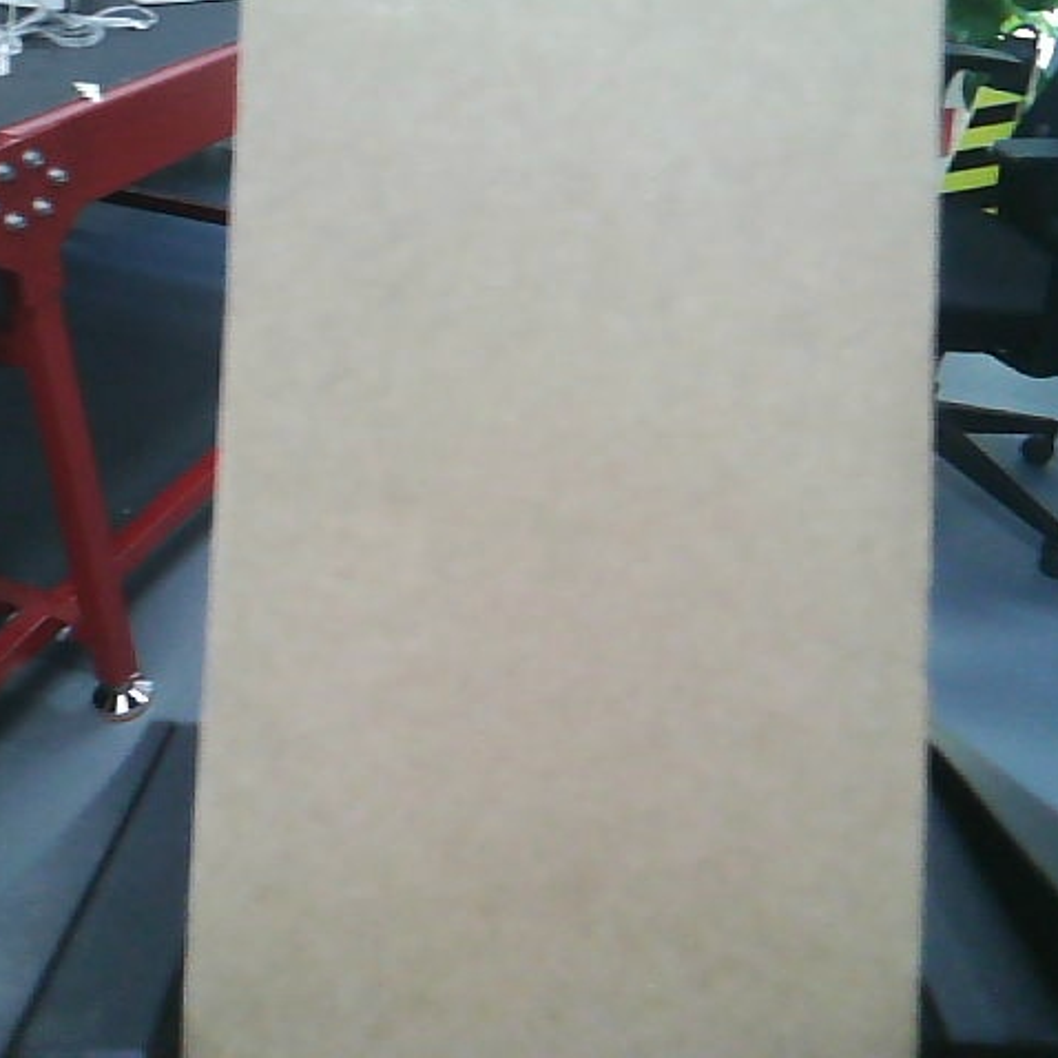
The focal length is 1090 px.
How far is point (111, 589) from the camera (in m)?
1.250
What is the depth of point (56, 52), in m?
1.046
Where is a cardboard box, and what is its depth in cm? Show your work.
Position in the image: (565, 503)
Endpoints: (214, 517), (931, 536)
Size in the image = √((931 − 214)² + (536 − 517)²) = 717 px
Real size ≈ 4.9 cm
Distance = focal length × real size ÷ size in the image = 1090 × 4.9 ÷ 717 = 7.4 cm
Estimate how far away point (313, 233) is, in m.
0.074
